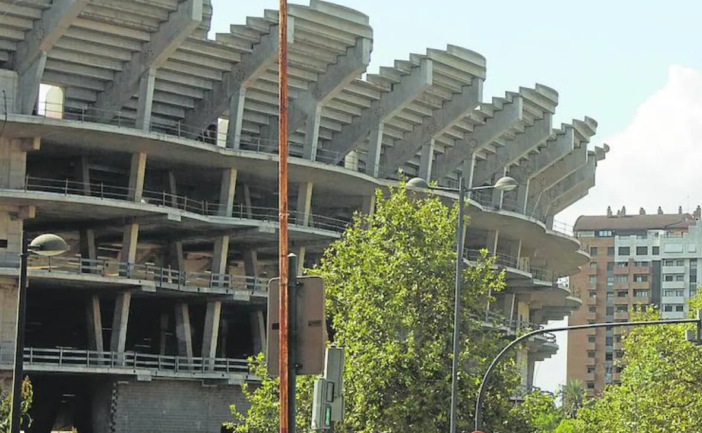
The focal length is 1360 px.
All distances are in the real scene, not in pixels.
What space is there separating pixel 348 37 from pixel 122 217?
506 inches

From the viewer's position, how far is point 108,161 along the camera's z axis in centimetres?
6203

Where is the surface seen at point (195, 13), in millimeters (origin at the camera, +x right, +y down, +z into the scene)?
(-6209, -8074, 54484)

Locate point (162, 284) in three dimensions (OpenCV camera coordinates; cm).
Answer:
(-841, 303, 6073)

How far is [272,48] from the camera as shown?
58.5m

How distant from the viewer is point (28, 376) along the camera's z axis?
5607 centimetres

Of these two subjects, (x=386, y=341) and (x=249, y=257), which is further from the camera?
(x=249, y=257)

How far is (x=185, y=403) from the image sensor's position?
62.3 m

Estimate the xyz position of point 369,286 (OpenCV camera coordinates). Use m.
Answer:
(0.55, 2.05, 39.93)

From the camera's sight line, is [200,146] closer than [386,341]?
No

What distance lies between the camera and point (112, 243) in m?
65.8

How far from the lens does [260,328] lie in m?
66.5

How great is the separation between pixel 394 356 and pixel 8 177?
83.3 ft

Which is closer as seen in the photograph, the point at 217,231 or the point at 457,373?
the point at 457,373

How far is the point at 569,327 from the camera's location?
33611mm

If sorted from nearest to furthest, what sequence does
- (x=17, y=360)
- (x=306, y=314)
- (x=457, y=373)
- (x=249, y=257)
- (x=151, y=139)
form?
(x=306, y=314) → (x=17, y=360) → (x=457, y=373) → (x=151, y=139) → (x=249, y=257)

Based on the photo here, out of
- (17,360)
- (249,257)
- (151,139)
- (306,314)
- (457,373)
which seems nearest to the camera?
(306,314)

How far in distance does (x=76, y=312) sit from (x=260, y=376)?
21.9 meters

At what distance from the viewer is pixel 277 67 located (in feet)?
201

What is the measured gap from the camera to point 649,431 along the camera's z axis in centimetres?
5212

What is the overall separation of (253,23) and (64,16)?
356 inches

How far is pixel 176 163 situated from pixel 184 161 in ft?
2.06

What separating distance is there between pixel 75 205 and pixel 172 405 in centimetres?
1069
